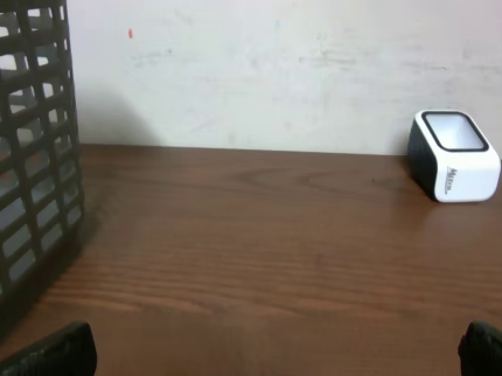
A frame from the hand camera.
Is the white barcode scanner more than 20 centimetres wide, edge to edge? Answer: Nope.
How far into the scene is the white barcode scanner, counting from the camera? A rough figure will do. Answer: 47 centimetres.
